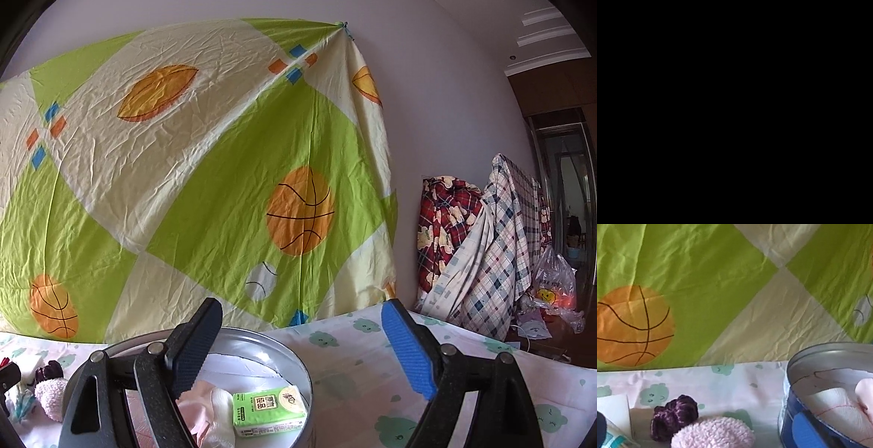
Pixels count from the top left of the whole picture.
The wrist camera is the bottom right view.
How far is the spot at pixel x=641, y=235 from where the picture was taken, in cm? Maybe 27.3 cm.
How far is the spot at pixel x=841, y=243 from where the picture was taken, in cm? Maybe 37.8 cm.
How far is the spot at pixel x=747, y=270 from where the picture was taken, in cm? Maybe 33.8 cm.
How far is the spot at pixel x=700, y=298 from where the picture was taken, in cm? Maybe 33.6 cm.
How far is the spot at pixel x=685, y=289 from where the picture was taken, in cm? Maybe 32.0 cm.
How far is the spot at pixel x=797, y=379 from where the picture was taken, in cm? Maybe 32.0 cm.
